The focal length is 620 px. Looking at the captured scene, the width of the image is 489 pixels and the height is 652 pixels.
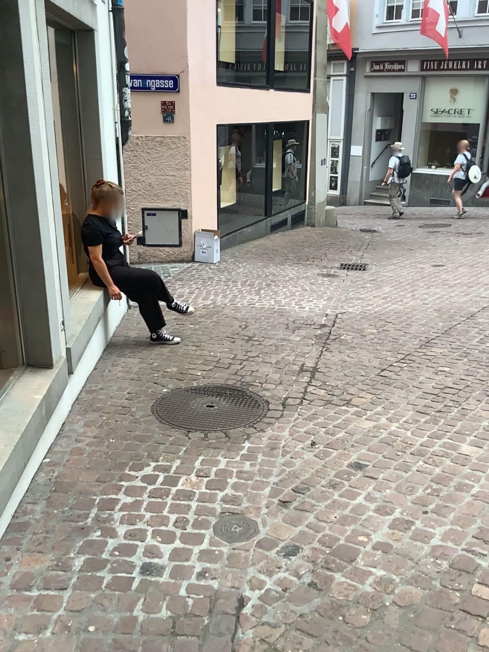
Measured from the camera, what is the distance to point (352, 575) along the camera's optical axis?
7.64ft

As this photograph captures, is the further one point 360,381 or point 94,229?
point 94,229

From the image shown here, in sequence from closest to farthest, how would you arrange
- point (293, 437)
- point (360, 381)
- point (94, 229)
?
point (293, 437)
point (360, 381)
point (94, 229)

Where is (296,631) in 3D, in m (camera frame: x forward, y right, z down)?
(2.09, 0.17, 1.02)

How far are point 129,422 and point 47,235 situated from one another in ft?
3.89

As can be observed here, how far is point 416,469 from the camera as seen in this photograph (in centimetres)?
305

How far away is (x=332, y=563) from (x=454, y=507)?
652 mm

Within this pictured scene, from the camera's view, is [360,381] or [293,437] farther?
[360,381]

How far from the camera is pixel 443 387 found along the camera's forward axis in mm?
4087

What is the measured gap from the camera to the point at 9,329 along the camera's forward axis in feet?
11.2

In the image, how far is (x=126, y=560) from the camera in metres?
2.45

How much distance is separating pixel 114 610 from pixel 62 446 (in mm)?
1353

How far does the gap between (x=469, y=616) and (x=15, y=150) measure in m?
2.82

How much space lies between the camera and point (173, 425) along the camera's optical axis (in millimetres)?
3680

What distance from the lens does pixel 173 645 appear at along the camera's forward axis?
2045mm

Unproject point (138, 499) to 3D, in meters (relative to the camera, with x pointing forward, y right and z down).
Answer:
(2.88, -0.49, 0.79)

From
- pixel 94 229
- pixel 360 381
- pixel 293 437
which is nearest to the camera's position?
pixel 293 437

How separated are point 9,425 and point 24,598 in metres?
0.85

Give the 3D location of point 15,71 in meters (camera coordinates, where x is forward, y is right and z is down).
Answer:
(2.98, -1.09, -1.22)

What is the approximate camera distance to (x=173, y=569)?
2.41m

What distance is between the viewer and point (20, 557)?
2.45m

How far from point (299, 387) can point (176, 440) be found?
109 cm
